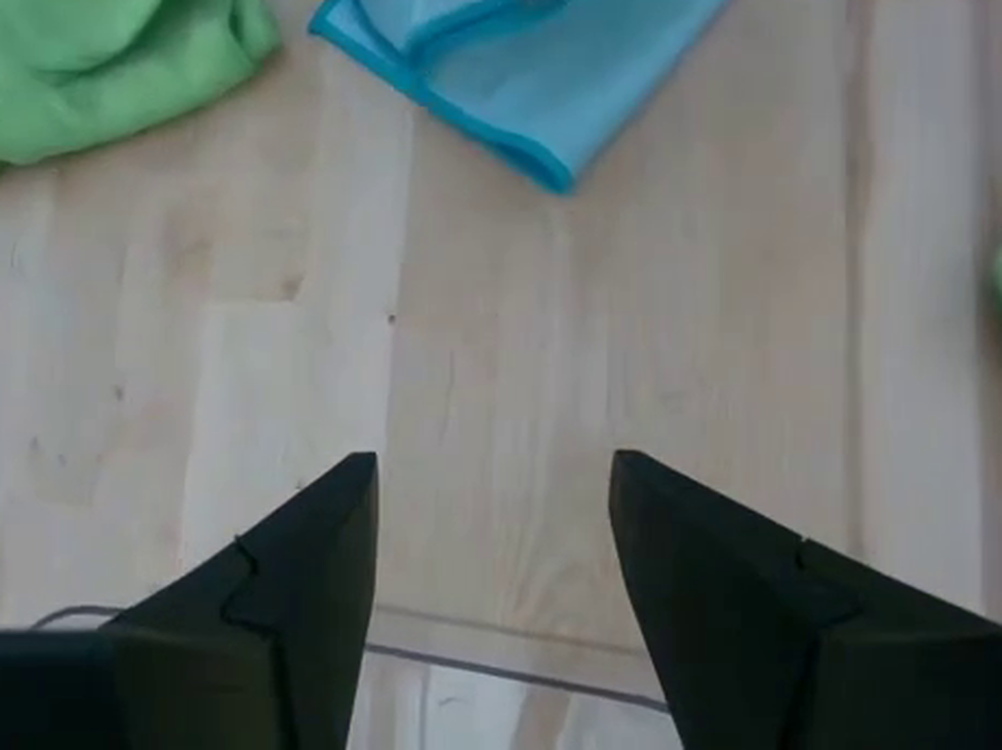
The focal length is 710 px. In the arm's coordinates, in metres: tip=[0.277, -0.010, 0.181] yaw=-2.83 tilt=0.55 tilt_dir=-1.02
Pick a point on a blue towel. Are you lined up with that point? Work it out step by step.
Blue towel: pixel (531, 53)
Spot straight below the gripper: (527, 494)
Offset right in the image: about 0.008 m
Offset up in the image: about 0.199 m
Image right, in the arm's axes = (cos(yaw), sin(yaw)) = (cos(-2.83), sin(-2.83)) = (-0.952, -0.307)
Image up, in the arm's axes = (-sin(yaw), cos(yaw)) = (0.307, -0.952)
Move = offset right * image right + offset up * image up = 0.008 * (-0.952, -0.307) + 0.199 * (0.307, -0.952) = (0.053, -0.192) m
Goal = tip + move = (0.277, -0.010) + (0.053, -0.192) = (0.330, -0.202) m
Distance to move = sqrt(0.053^2 + (-0.192)^2) = 0.199 m
Lined up (within 0.02 m)? 0.199 >= 0.02, so no
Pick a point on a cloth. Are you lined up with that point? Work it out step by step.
Cloth: pixel (64, 55)
Spot straight below the gripper: (527, 494)
Offset right in the image: about -0.214 m
Offset up in the image: about 0.207 m
Image right, in the arm's axes = (cos(yaw), sin(yaw)) = (cos(-2.83), sin(-2.83)) = (-0.952, -0.307)
Image up, in the arm's axes = (-sin(yaw), cos(yaw)) = (0.307, -0.952)
Move = offset right * image right + offset up * image up = -0.214 * (-0.952, -0.307) + 0.207 * (0.307, -0.952) = (0.267, -0.131) m
Goal = tip + move = (0.277, -0.010) + (0.267, -0.131) = (0.544, -0.141) m
Distance to move = sqrt(0.267^2 + (-0.131)^2) = 0.297 m
Lined up (within 0.02 m)? 0.297 >= 0.02, so no
